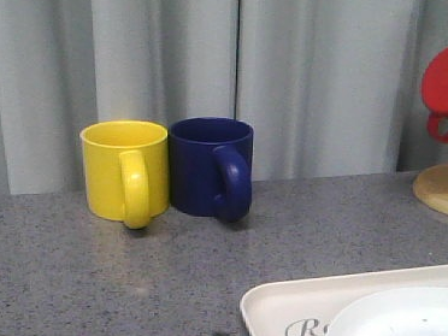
With pixel x increasing to the right, is the yellow mug located at (125,151)'s x-coordinate minus the image centre's x negative or positive?
=> negative
Does a tool sliding straight from the blue mug located at (211,148) to the yellow mug located at (125,151) move toward the image's left edge?
=> yes
